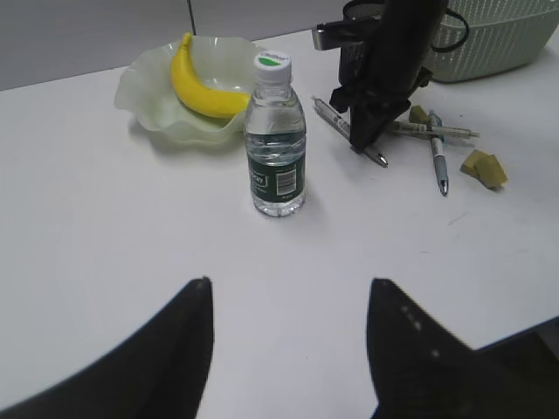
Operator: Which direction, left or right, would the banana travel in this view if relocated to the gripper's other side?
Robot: right
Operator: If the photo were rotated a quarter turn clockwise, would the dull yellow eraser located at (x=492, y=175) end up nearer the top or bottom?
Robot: bottom
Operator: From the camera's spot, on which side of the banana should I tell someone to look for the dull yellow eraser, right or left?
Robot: right
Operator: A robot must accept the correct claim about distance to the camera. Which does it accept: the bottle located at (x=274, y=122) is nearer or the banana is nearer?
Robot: the bottle is nearer
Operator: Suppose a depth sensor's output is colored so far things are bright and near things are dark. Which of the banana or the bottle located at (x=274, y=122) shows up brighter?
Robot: the banana
